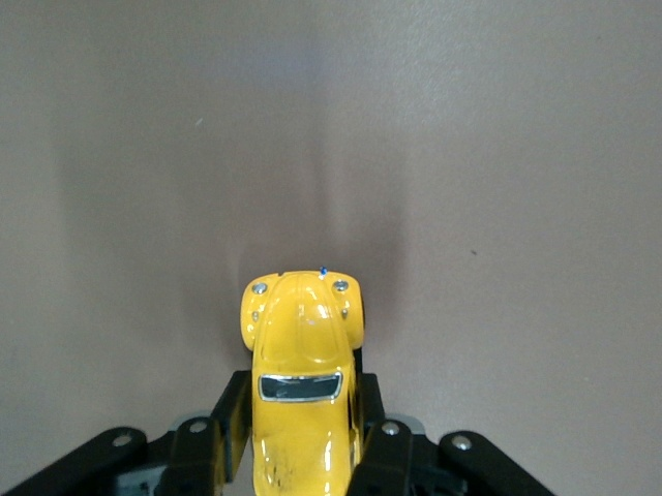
Question: How far does the spot at 278,268 lie from the point of view of this shot? Reply in plain English.
Answer: Close to 16.8 cm.

Question: So which is further, the spot at 28,476 or the spot at 279,415? Reply in plain English.
Answer: The spot at 28,476 is the more distant one.

Question: Taking depth into account, what's the distance between the spot at 28,476 and the spot at 278,268? Reply in plain English.
Answer: About 14.9 cm.

Question: How far is the spot at 531,20 from where the picture was taken? Reply in plain English.
Answer: Depth: 15.7 cm.

Question: distance from camera to the spot at 560,219? Reply in plain English.
Answer: Roughly 16.5 cm.

